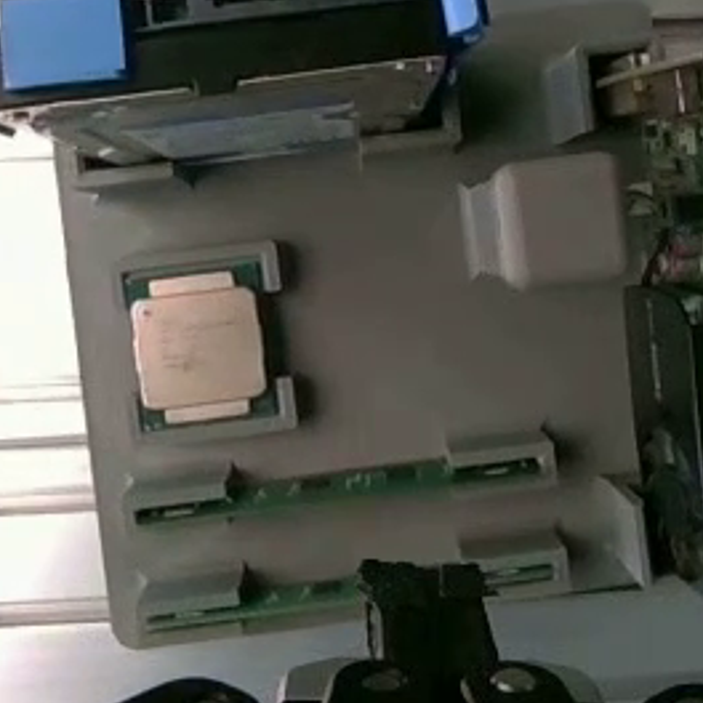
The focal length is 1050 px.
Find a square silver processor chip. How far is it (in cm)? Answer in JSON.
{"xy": [195, 336], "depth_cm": 35.4}
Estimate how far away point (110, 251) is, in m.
0.370
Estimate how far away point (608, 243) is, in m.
0.235
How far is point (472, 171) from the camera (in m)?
0.373
